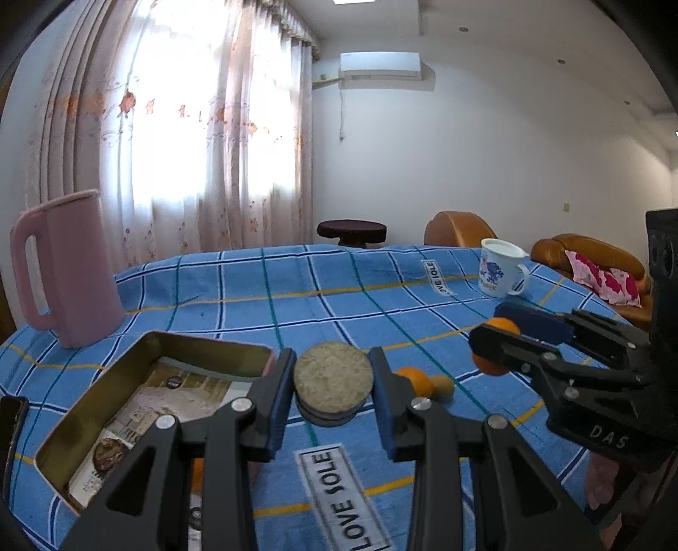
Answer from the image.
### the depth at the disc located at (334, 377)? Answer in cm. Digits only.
10.0

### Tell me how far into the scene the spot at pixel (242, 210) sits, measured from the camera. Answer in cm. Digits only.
152.0

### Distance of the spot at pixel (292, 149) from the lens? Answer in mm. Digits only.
2038

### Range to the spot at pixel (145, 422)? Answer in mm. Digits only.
163

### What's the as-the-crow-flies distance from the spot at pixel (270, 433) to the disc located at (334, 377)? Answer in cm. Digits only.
3.7

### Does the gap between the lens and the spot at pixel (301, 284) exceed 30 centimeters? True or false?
true

